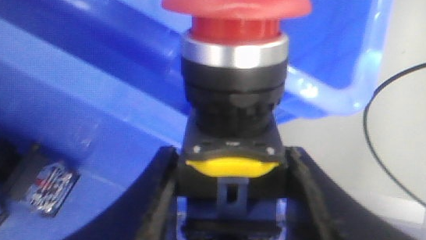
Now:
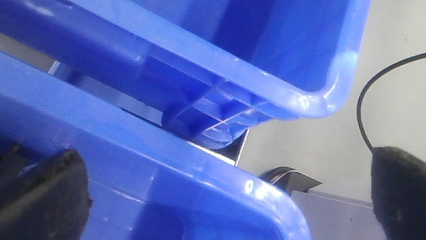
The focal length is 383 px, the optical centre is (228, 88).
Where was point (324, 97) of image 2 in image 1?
[351, 95]
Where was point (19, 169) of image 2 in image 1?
[41, 166]
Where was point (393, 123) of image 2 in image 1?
[393, 135]
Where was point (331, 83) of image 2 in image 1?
[357, 81]
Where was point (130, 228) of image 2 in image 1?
hidden
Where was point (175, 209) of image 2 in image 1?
hidden
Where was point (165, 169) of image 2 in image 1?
hidden
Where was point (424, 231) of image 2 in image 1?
on the gripper
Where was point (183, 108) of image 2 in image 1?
hidden
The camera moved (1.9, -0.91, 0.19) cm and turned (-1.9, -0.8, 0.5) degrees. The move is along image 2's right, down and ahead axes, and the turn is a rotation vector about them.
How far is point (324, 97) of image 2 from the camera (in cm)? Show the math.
Match in image 1: (351, 95)
Lens distortion: small
Corrected for the turn = (351, 95) rotated by (1.9, 0.8, -0.5) degrees = (357, 81)
Disparity in x = 357 - 324 = 33 px
Pixels from centre = 357 - 228 = 129 px
Depth = (focal length * move right - pixels from centre * move ahead) / disparity = (383 * 1.9 - 129 * 0.19) / 33 = (727.7 - 24.51) / 33 = 703.19 / 33 = 21.3 cm
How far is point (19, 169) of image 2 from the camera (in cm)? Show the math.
Match in image 1: (41, 166)
Lens distortion: small
Corrected for the turn = (41, 166) rotated by (1.9, 0.8, -0.5) degrees = (49, 154)
Disparity in x = 49 - 19 = 30 px
Pixels from centre = 49 - 228 = -179 px
Depth = (focal length * move right - pixels from centre * move ahead) / disparity = (383 * 1.9 - (-179) * 0.19) / 30 = (727.7 - (-34.01)) / 30 = 761.71 / 30 = 25.4 cm
